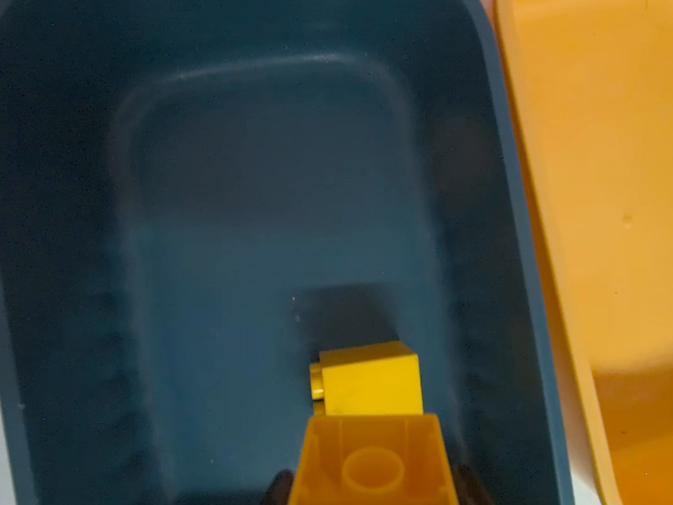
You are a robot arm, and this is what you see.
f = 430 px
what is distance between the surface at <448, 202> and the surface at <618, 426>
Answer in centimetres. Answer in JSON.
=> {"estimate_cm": 13.8}
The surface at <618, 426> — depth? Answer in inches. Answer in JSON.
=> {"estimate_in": 7.9}
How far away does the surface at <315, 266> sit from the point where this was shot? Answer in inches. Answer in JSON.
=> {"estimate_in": 7.7}
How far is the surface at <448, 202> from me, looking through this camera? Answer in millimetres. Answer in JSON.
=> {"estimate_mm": 182}
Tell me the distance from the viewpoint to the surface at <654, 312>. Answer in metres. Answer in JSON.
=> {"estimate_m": 0.206}
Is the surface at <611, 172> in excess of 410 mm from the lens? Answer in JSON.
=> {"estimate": false}
